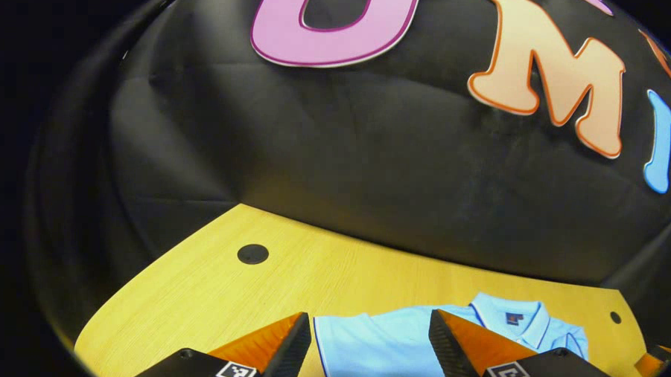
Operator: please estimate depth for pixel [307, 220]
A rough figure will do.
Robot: around 46 centimeters
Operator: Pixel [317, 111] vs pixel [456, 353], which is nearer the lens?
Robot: pixel [456, 353]
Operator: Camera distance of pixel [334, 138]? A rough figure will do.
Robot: around 36 centimeters
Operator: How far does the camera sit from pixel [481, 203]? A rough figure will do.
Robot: around 33 centimeters
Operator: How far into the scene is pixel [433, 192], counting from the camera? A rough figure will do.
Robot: around 35 centimeters
